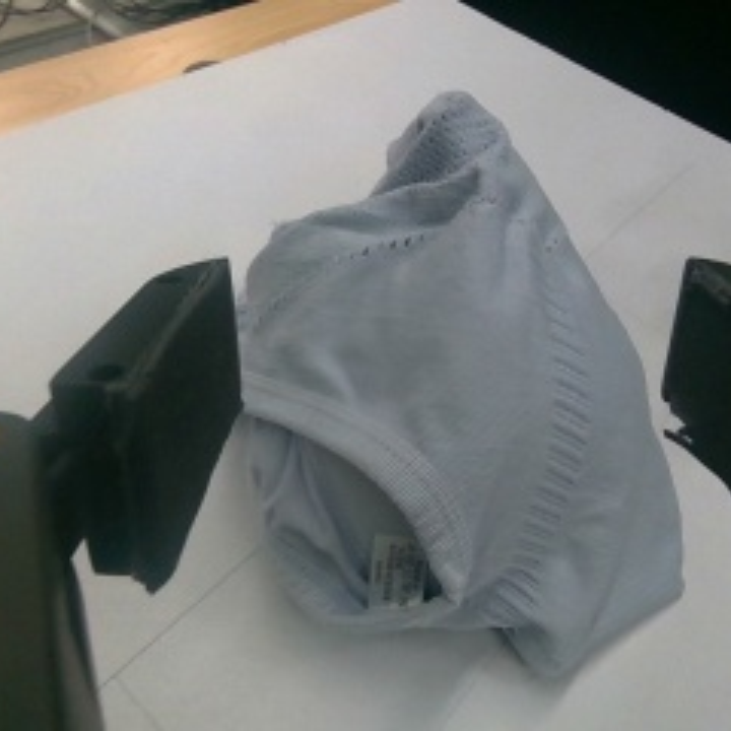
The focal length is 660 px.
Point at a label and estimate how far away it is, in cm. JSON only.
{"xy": [400, 568], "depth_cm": 21.3}
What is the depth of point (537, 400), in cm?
19.7
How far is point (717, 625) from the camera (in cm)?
26.8
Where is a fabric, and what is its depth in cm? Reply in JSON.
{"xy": [461, 479], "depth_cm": 18.6}
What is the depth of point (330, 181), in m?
0.41
